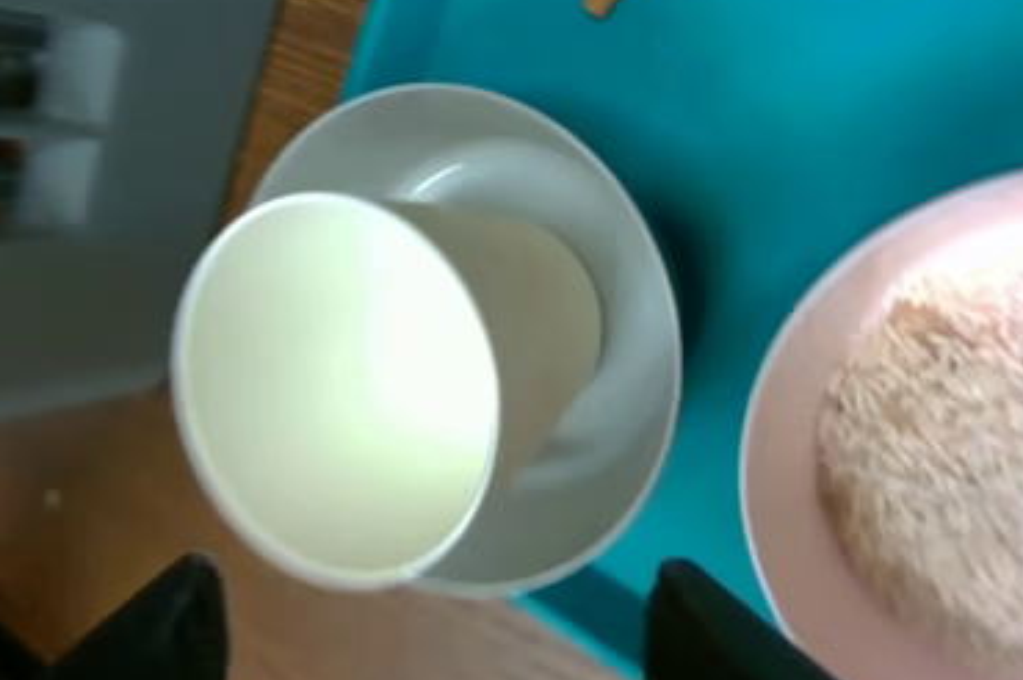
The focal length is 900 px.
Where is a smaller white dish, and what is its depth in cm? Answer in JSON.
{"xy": [388, 322], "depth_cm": 17.4}
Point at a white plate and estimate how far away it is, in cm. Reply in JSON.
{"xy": [449, 145], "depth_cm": 23.8}
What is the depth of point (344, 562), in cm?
17.4
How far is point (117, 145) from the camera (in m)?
0.254
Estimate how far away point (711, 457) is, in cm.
22.9
